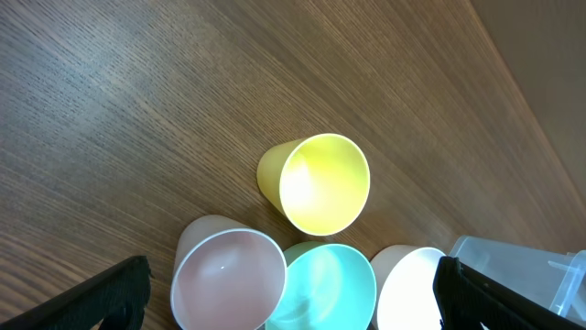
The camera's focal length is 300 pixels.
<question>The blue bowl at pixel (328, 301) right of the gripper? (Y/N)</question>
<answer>Y</answer>
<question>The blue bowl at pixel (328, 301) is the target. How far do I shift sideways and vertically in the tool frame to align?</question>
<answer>3.9 cm to the right / 20.6 cm down</answer>
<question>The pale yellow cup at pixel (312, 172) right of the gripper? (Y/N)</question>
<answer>Y</answer>
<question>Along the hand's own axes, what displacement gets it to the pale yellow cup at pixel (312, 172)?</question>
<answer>1.9 cm to the right / 6.1 cm down / 18.6 cm forward</answer>
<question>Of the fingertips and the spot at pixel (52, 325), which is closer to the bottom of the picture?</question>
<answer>the spot at pixel (52, 325)</answer>
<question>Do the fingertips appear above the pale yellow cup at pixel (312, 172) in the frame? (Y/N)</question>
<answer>N</answer>
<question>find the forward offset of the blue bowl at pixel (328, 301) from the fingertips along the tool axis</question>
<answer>15.8 cm</answer>
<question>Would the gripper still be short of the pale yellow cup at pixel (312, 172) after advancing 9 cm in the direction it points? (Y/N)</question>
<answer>Y</answer>
